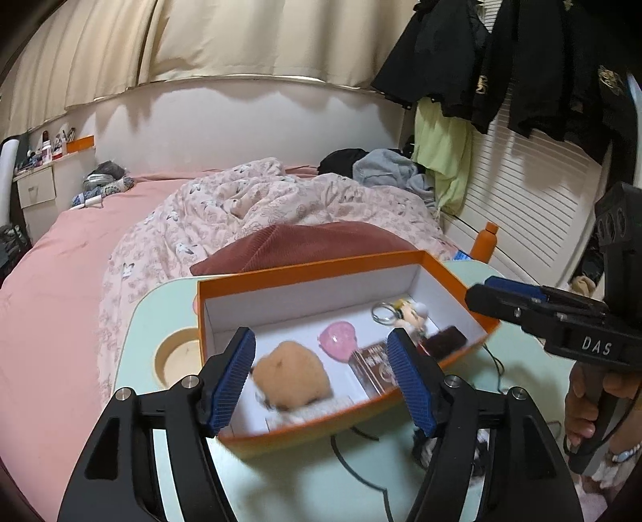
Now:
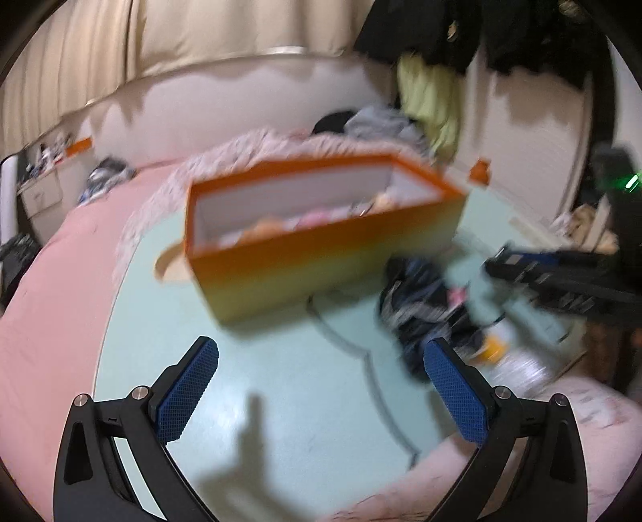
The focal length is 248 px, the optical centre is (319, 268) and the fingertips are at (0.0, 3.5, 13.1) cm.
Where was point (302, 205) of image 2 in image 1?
[323, 308]
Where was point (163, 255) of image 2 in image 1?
[164, 343]
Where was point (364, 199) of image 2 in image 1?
[387, 301]
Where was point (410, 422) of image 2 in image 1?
out of view
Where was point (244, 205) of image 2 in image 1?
[258, 308]
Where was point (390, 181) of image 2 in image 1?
[415, 279]
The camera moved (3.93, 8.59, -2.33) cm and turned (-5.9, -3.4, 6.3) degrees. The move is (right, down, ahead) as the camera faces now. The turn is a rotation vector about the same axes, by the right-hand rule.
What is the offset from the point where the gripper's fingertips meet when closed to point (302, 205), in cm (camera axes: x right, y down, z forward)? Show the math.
Match in image 1: (323, 308)
Lens distortion: small
With the camera's turn undone = (323, 308) rotated by (5.9, 3.4, -6.3) degrees = (341, 281)
Shift in y = 281 - 205 = 76 px
Pixels from centre = 281 - 268 = 13 px
Depth = (focal length * move down - pixels from centre * move ahead) / shift = (248 * 8.59 - 13 * (-2.33)) / 76 = (2130.32 - (-30.29)) / 76 = 2160.61 / 76 = 28.4 cm
Right of the camera: about -2.0 cm
Down from the camera: about -7.4 cm
From the fingertips = (right, down, depth) - fingertips = (-2.0, -7.4, 28.4) - (0.0, 3.5, 13.1) = (-2.0, -10.9, 15.3) cm
Between the fingers? no
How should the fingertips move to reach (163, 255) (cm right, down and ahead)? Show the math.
Match in image 1: (164, 343)
Lens distortion: too large to triangulate
Depth by eye: about 23.9 cm
Right of the camera: about -17.6 cm
Down from the camera: about -1.5 cm
From the fingertips = (right, down, depth) - fingertips = (-17.6, -1.5, 23.9) - (0.0, 3.5, 13.1) = (-17.6, -5.0, 10.8) cm
Between the fingers? no
